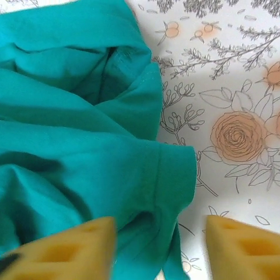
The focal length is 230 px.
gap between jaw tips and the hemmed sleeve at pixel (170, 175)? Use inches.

1.1 in, roughly.

